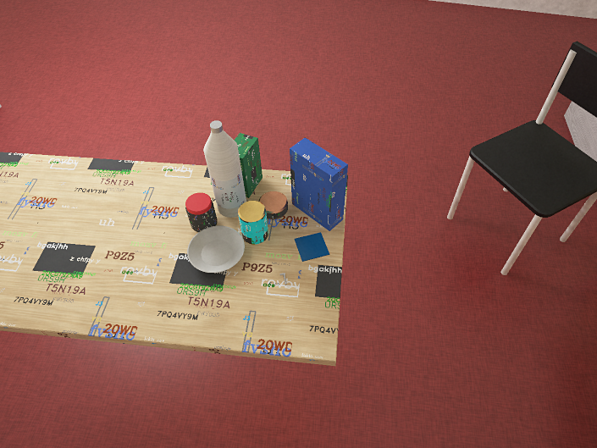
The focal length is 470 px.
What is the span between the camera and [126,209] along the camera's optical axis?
138.9 centimetres

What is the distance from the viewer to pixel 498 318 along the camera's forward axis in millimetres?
2051

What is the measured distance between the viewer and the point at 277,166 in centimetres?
264.9

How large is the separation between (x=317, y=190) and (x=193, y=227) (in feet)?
1.209

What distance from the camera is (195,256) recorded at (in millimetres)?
1266

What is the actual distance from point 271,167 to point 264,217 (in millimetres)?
1444

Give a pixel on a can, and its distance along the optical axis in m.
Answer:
[253,222], 1.218 m

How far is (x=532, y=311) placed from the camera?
2.071 meters

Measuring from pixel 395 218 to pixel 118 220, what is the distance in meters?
1.462

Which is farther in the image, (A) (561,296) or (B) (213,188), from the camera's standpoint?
(A) (561,296)

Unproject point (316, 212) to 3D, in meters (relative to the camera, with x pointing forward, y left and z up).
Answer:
(1.313, -0.050, 0.033)

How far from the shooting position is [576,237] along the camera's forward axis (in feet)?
7.575

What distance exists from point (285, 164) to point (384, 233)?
2.307ft

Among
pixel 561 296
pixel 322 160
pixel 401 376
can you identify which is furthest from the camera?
pixel 561 296

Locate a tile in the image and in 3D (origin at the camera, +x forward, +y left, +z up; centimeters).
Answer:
(312, 246), at (129.0, -3.7, -6.3)

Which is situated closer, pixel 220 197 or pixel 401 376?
pixel 220 197

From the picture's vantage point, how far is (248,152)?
1297 millimetres

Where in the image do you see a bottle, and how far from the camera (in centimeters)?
(224, 170), 121.1 centimeters

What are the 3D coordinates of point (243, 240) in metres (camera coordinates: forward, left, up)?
(1.280, 0.151, -0.046)

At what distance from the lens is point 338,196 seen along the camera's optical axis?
123.8 cm
